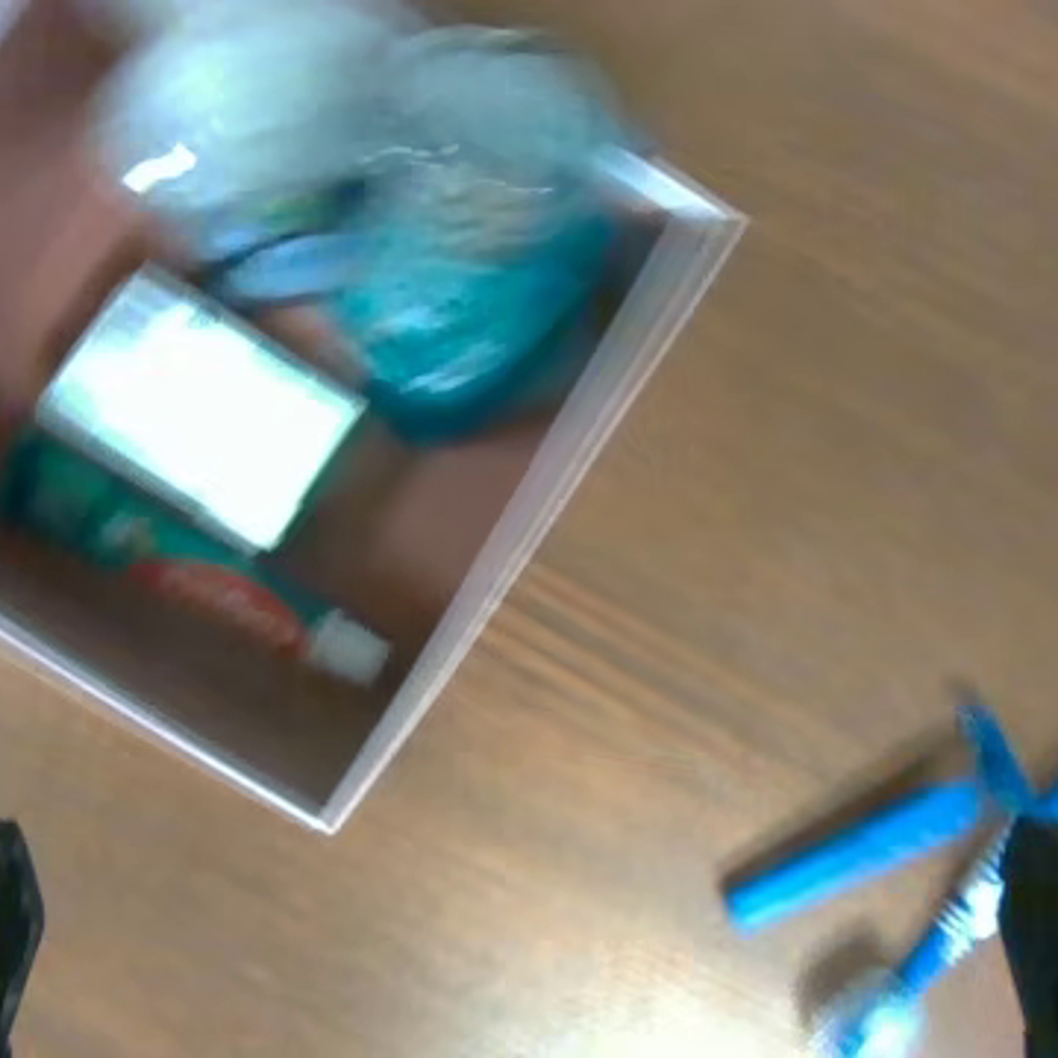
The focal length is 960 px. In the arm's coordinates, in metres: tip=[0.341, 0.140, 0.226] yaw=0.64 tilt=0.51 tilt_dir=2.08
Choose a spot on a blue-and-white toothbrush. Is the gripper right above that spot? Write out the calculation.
Blue-and-white toothbrush: at (874, 1015)
Spot straight below the gripper: (449, 680)
Offset right in the image ≈ 0.148 m
Offset up in the image ≈ -0.115 m
Image right, in the arm's axes = (cos(yaw), sin(yaw)) = (cos(0.64), sin(0.64)) = (0.802, 0.597)
Image up, in the arm's axes = (-sin(yaw), cos(yaw)) = (-0.597, 0.802)
Move = offset right × image right + offset up × image up = 0.148 × (0.802, 0.597) + (-0.115) × (-0.597, 0.802) = (0.187, -0.004) m
New position = tip + move = (0.341, 0.140) + (0.187, -0.004) = (0.528, 0.136) m
Length of the move = √(0.187² + (-0.004)²) = 0.187 m
Lined up (within 0.02 m)? 0.187 ≥ 0.02, so no
